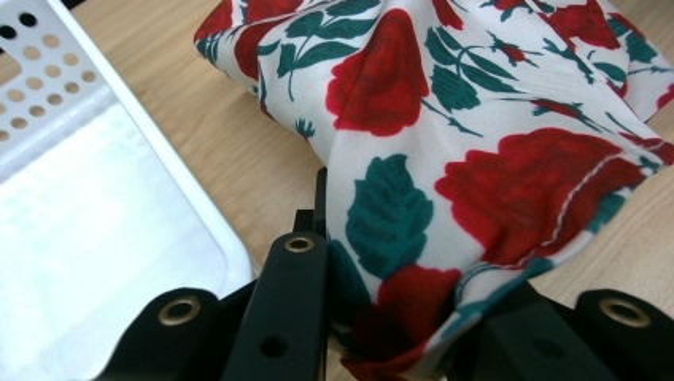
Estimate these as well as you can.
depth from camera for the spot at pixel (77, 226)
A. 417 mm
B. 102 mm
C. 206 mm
C.
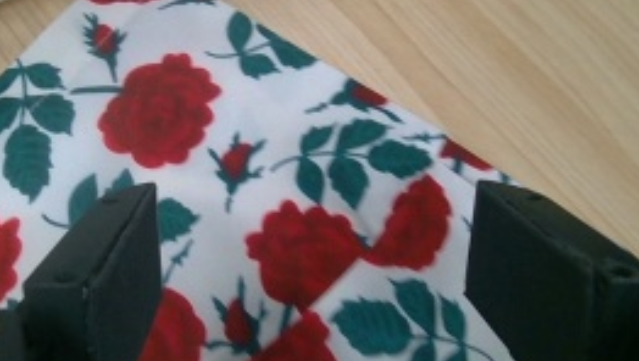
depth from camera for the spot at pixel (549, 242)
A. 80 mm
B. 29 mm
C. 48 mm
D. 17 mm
A.
